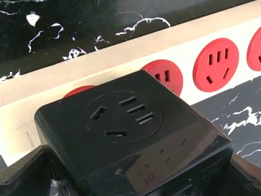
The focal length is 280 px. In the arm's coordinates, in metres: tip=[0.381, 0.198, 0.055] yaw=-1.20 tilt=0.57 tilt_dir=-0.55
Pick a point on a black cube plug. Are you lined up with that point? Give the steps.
Black cube plug: pixel (131, 130)
Where the gripper would land: (130, 148)
Gap right in the picture ≈ -0.012 m
Gap up in the picture ≈ 0.032 m
Picture right, in the arm's axes = (cos(yaw), sin(yaw)) = (cos(-1.20), sin(-1.20)) = (0.362, -0.932)
Picture up, in the arm's axes = (-sin(yaw), cos(yaw)) = (0.932, 0.362)
Move = gap right × picture right + gap up × picture up = -0.012 × (0.362, -0.932) + 0.032 × (0.932, 0.362) = (0.025, 0.023) m
New position = tip + move = (0.381, 0.198) + (0.025, 0.023) = (0.406, 0.221) m
Length of the move = √(0.025² + 0.023²) = 0.034 m
Lined up (within 0.02 m)? 0.034 ≥ 0.02, so no
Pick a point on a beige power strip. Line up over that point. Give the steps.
Beige power strip: pixel (218, 55)
Where the gripper would land: (130, 148)
Gap right in the picture ≈ 0.074 m
Gap up in the picture ≈ 0.031 m
Picture right, in the arm's axes = (cos(yaw), sin(yaw)) = (cos(-1.20), sin(-1.20)) = (0.362, -0.932)
Picture up, in the arm's axes = (-sin(yaw), cos(yaw)) = (0.932, 0.362)
Move = gap right × picture right + gap up × picture up = 0.074 × (0.362, -0.932) + 0.031 × (0.932, 0.362) = (0.056, -0.058) m
New position = tip + move = (0.381, 0.198) + (0.056, -0.058) = (0.437, 0.140) m
Length of the move = √(0.056² + (-0.058)²) = 0.081 m
Lined up to begin with (within 0.02 m)? 0.081 ≥ 0.02, so no
